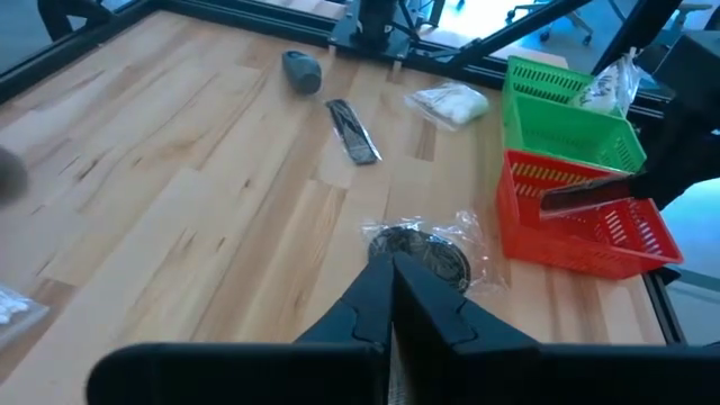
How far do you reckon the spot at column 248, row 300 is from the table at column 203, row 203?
About 4.7 inches.

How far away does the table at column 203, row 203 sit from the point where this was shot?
Maybe 14.1 inches.

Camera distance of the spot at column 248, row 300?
The spot at column 248, row 300 sits about 11.8 inches away.

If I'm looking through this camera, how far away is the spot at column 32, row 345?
Roughly 10.0 inches.

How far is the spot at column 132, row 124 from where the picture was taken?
It's roughly 16.4 inches from the lens.

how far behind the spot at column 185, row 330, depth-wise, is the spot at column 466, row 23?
That's about 102.0 inches.

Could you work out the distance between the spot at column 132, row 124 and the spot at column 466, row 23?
They're about 118.3 inches apart.

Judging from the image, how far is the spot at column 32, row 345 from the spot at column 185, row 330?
I get 3.9 inches.

